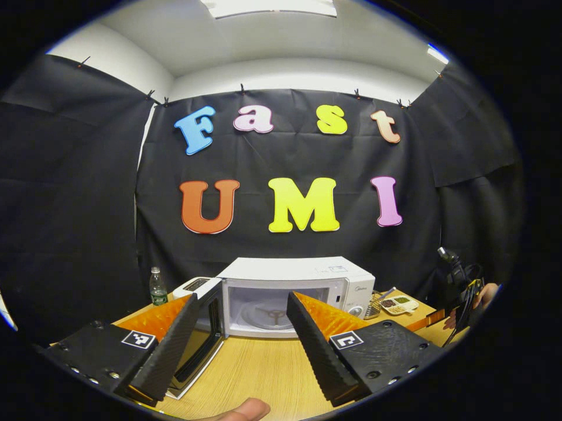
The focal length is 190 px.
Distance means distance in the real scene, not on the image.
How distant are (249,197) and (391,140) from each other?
950 mm

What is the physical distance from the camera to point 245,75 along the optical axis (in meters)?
1.04

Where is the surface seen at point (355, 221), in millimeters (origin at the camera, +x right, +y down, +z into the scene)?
(364, 61, 864)

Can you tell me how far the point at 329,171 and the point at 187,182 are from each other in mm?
727

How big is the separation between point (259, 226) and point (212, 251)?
0.25 metres

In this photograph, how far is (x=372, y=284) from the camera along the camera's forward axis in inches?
14.95

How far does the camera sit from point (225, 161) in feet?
2.92

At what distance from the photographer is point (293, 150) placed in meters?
0.92

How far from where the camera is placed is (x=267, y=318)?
0.49 m

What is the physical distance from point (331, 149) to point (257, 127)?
0.42 metres

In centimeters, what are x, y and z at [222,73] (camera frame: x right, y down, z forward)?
(-39.1, -125.6, 105.5)

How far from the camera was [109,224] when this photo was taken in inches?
23.17

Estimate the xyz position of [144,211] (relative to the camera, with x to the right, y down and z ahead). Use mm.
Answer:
(-675, 3, 757)

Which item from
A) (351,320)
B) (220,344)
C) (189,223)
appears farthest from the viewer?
(189,223)

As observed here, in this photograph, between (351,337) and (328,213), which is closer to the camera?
(351,337)

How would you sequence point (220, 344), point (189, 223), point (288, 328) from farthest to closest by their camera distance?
point (189, 223) → point (288, 328) → point (220, 344)

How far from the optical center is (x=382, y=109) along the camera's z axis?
3.190 ft

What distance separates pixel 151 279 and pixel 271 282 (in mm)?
396

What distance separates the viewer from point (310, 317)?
10.3 centimetres

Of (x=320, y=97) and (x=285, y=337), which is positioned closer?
(x=285, y=337)

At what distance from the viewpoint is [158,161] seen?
82.5 centimetres

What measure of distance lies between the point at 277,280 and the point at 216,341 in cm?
25.5

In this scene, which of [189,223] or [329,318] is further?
[189,223]
